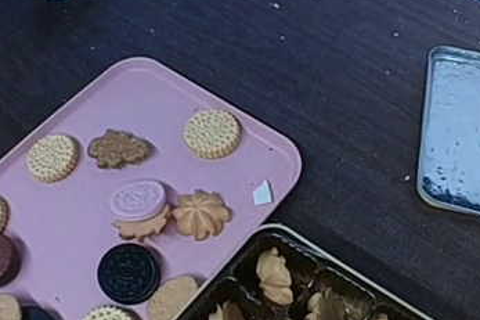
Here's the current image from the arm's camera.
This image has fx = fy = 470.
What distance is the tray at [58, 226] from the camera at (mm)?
~347 mm

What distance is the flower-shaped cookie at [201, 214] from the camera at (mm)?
~345 mm

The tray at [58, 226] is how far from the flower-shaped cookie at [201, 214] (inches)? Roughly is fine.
~5 in

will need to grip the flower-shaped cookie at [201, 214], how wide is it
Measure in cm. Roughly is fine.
~4 cm

